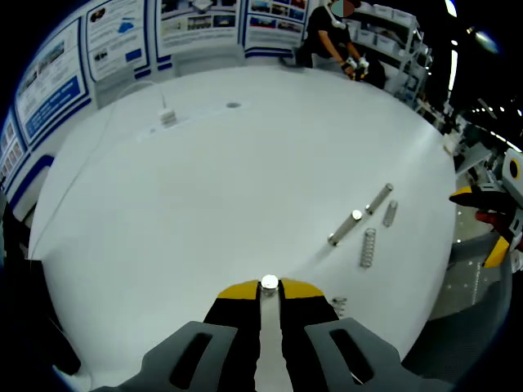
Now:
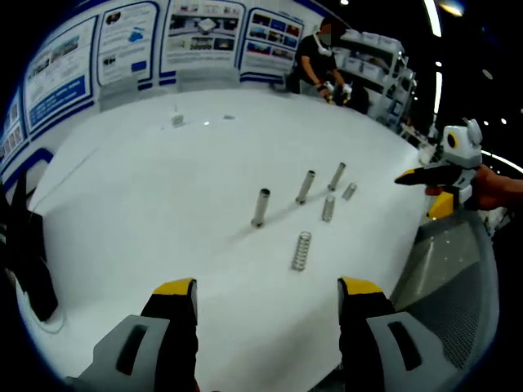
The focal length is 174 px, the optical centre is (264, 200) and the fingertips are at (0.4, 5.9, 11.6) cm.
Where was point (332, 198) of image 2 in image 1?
[371, 230]
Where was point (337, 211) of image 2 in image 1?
[376, 247]
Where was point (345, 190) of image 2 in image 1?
[385, 213]
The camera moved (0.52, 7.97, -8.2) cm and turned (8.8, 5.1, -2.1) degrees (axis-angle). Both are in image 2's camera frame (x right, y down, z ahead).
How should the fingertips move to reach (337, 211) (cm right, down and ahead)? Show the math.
Same point in image 1: (376, 247)
Lens distortion: too large to triangulate
Estimated depth: about 27.6 cm
Right of the camera: about 12.3 cm
Down from the camera: about 1.9 cm
Offset = (right, down, depth) - fingertips = (12.3, 1.9, 27.6) - (0.4, 5.9, 11.6) = (11.9, -4.0, 16.0) cm
Between the fingers? no
